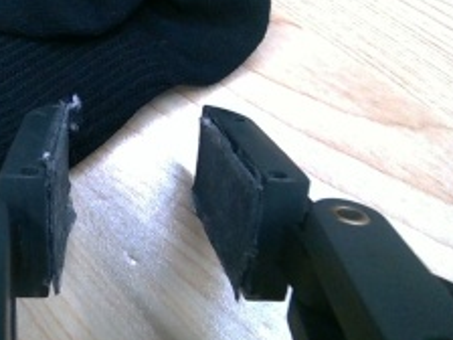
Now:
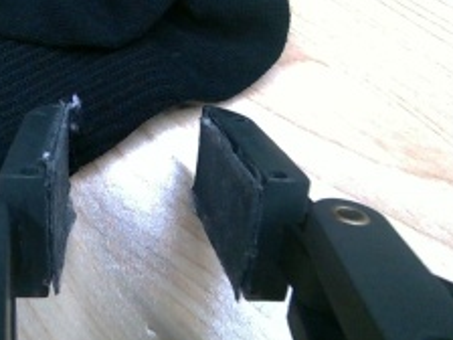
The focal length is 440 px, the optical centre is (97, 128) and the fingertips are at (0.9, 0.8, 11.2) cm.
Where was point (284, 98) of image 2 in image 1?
[261, 60]
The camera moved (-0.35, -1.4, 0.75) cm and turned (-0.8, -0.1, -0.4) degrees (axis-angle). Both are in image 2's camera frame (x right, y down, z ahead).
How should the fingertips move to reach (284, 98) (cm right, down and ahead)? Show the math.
Same point in image 1: (261, 60)
Lens distortion: small
With the camera's turn undone = (261, 60) rotated by (0.8, 0.1, 0.4) degrees = (263, 55)
Parallax in y = 55 - 98 = -43 px
Pixels from centre = 55 - 128 = -73 px
Depth = (focal length * move down - pixels from centre * move ahead) / parallax = (440 * (-1.4) - (-73) * 0.75) / (-43) = (-616 - (-54.75)) / (-43) = -561.25 / (-43) = 13.1 cm
Right of the camera = (x - centre x) * depth / focal length = (284 - 97) * 13.1 / 440 = 5.6 cm
Down from the camera = (y - centre y) * depth / focal length = (98 - 128) * 13.1 / 440 = -0.9 cm
Offset = (right, down, depth) - fingertips = (5.6, -0.9, 13.1) - (0.9, 0.8, 11.2) = (4.7, -1.7, 1.9) cm
Between the fingers? no
